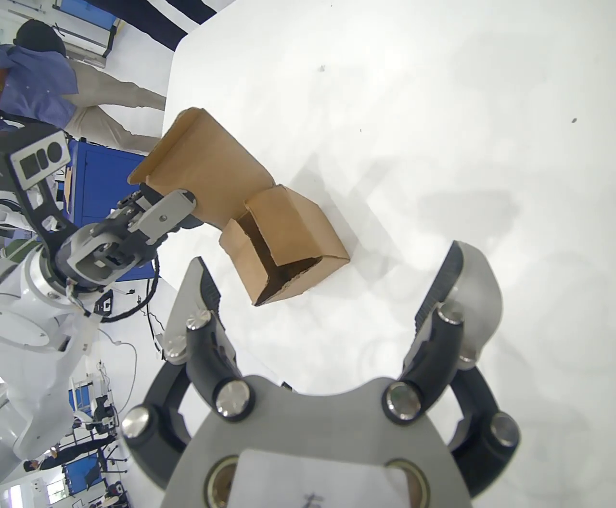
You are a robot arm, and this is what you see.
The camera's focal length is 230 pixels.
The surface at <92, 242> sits 17.7 cm from the camera.
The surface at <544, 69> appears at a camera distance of 16.2 cm.
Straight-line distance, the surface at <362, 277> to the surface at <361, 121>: 16.8 cm.
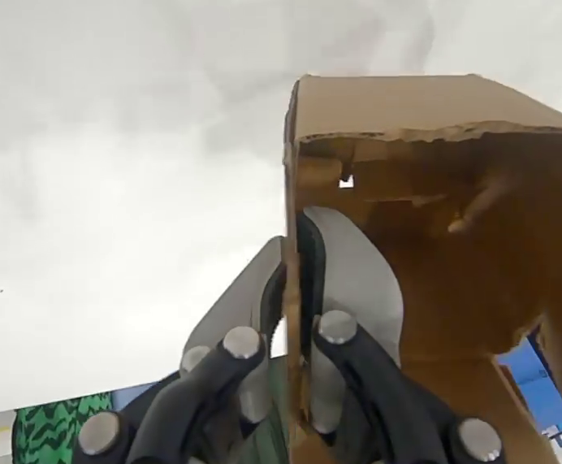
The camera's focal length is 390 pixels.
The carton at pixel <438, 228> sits 18.6 cm from the camera.
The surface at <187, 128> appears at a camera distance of 19.4 cm.
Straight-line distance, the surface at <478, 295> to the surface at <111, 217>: 19.7 cm.
